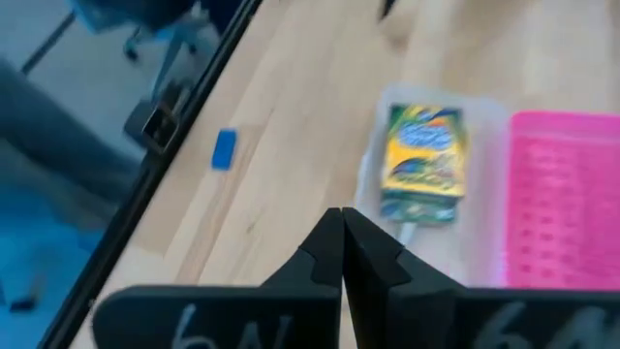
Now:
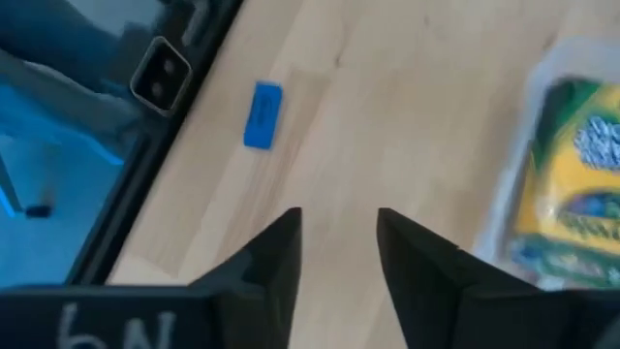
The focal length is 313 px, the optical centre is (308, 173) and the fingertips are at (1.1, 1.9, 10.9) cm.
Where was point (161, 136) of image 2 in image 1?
[156, 169]
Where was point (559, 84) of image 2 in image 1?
[389, 108]
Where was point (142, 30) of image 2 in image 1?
[148, 103]
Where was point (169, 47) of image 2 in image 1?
[164, 113]
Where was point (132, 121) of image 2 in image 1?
[136, 164]
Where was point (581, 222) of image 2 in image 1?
[403, 177]
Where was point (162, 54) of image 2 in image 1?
[161, 115]
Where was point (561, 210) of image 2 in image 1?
[393, 172]
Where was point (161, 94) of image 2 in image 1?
[158, 138]
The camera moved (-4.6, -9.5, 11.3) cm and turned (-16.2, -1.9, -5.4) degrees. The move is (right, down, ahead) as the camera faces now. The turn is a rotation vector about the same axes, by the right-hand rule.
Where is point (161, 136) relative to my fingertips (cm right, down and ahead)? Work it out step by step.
In image 1: (156, 169)
Lens distortion: small
With the camera's turn undone = (156, 169) rotated by (16.2, 1.9, 5.4) degrees = (167, 64)
Disparity in y = 64 - 136 = -72 px
Pixels from centre = 64 - 173 = -109 px
Depth = (focal length * move down - pixels from centre * move ahead) / disparity = (313 * (-9.5) - (-109) * 11.3) / (-72) = (-2973.5 - (-1231.7)) / (-72) = -1741.8 / (-72) = 24.2 cm
Right of the camera = (x - centre x) * depth / focal length = (161 - 308) * 24.2 / 313 = -11.4 cm
Down from the camera = (y - centre y) * depth / focal length = (136 - 173) * 24.2 / 313 = -2.9 cm
Offset = (right, down, depth) - fingertips = (-11.4, -2.9, 24.2) - (1.1, 1.9, 10.9) = (-12.5, -4.8, 13.3) cm
Between the fingers? no
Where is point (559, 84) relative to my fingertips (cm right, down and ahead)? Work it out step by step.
In image 1: (389, 108)
Lens distortion: small
With the camera's turn undone = (389, 108) rotated by (16.2, 1.9, 5.4) degrees = (420, 16)
Disparity in x = 420 - 559 = -139 px
Pixels from centre = 420 - 308 = 112 px
Depth = (focal length * move right - pixels from centre * move ahead) / disparity = (313 * (-4.6) - 112 * 11.3) / (-139) = (-1439.8 - 1265.6) / (-139) = -2705.4 / (-139) = 19.5 cm
Right of the camera ~ 15.9 cm
Down from the camera ~ -5.6 cm
Offset = (right, down, depth) - fingertips = (15.9, -5.6, 19.5) - (1.1, 1.9, 10.9) = (14.8, -7.5, 8.6) cm
Between the fingers? no
